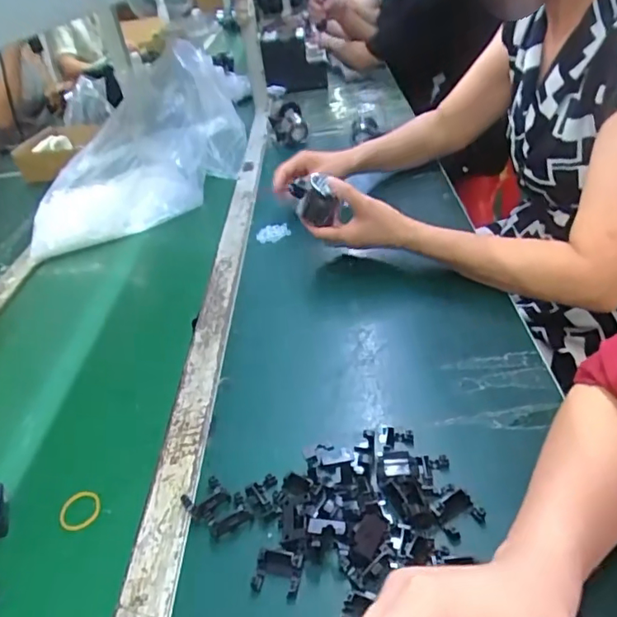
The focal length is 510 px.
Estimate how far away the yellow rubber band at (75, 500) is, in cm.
46.4
